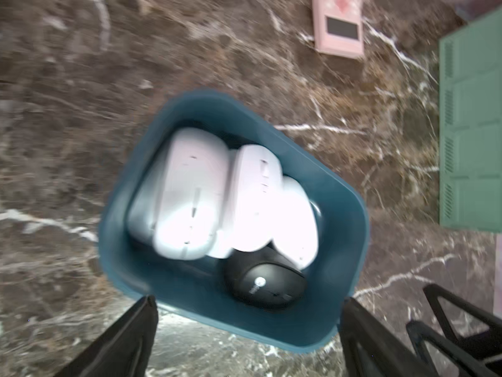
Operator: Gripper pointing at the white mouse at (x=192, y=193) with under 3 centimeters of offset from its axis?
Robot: No.
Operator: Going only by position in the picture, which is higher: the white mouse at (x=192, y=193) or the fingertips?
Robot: The white mouse at (x=192, y=193).
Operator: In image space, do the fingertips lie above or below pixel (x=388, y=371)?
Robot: Above.
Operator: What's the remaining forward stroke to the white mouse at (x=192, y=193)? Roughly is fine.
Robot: 3 inches forward.
